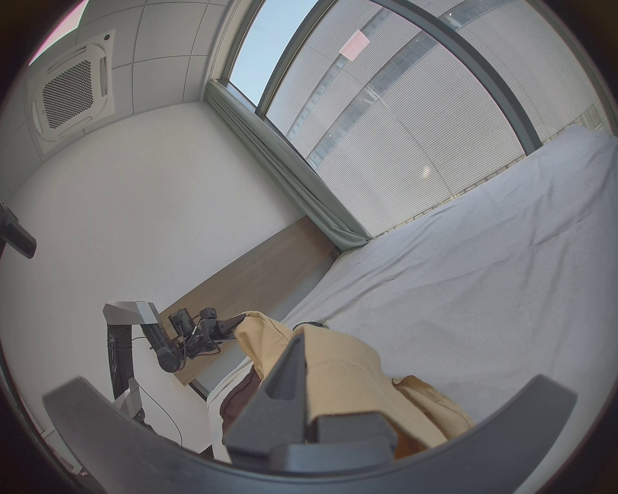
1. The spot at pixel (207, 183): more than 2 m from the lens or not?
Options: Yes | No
No
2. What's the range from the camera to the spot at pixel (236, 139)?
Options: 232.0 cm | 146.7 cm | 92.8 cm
146.7 cm
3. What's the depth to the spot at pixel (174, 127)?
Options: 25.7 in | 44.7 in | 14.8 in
44.7 in
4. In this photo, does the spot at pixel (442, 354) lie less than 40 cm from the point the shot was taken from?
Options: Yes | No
Yes
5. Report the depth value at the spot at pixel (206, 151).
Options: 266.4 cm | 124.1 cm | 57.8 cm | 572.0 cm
124.1 cm
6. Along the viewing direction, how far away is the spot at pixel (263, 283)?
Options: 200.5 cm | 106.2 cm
106.2 cm
